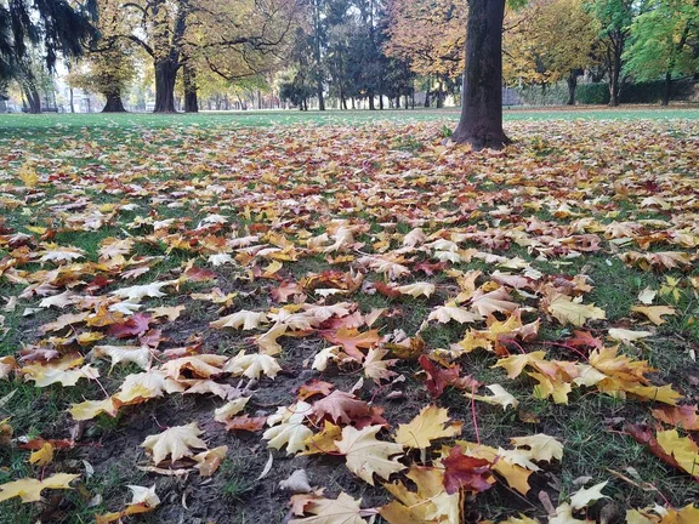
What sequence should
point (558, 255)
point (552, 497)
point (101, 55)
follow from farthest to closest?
point (101, 55) > point (558, 255) > point (552, 497)

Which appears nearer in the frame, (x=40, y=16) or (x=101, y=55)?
(x=40, y=16)

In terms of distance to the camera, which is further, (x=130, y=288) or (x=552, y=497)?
(x=130, y=288)

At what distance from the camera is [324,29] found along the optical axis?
131ft

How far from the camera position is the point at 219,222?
3.40 meters

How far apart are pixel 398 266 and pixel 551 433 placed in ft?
4.06

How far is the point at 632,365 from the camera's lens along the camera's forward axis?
5.20 ft

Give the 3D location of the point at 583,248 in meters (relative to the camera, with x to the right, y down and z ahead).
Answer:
(1.38, -0.08, 2.78)

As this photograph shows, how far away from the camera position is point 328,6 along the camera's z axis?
39.3 metres

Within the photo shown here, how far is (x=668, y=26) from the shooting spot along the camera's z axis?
918 inches

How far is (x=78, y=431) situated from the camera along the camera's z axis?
4.64ft

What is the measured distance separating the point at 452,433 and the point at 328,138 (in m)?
8.18

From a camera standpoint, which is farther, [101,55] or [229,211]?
[101,55]

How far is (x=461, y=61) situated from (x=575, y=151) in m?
26.3

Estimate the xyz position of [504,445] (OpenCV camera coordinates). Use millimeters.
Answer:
(441, 523, 1345)

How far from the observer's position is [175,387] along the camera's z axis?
1588mm

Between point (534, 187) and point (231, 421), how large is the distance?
384cm

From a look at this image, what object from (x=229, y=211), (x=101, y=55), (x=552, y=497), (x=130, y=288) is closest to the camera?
(x=552, y=497)

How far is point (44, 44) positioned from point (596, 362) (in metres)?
13.0

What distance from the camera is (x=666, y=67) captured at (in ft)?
88.9

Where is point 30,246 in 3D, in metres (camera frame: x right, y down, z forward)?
(-1.99, -0.09, 2.97)

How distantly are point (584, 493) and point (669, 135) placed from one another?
9473 millimetres

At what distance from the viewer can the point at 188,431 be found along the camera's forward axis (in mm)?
1394
